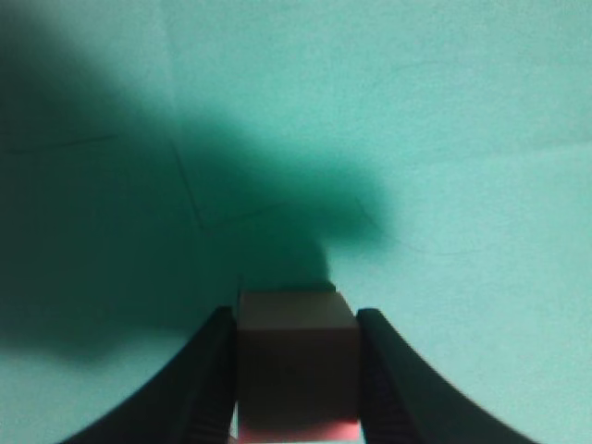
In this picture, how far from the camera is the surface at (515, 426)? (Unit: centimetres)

~15.0 cm.

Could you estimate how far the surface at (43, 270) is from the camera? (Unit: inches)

~5.2 in.

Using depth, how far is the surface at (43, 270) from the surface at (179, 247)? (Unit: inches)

~1.5 in.

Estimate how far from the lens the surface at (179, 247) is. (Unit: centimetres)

~13.5 cm.

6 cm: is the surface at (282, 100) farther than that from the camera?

Yes.

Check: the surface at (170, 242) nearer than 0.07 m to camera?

No.

